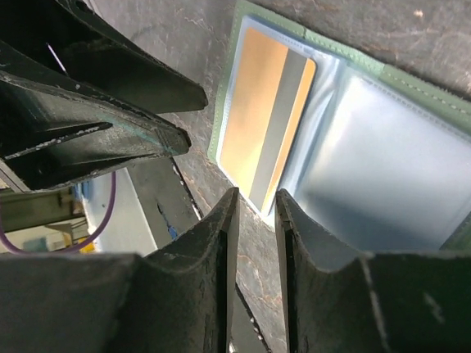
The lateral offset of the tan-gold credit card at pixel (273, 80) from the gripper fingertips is 9mm right.
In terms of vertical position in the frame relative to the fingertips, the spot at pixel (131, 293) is further down.
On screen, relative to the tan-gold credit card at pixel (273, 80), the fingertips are lower.
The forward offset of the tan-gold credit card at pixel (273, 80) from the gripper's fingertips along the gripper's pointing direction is 48mm.
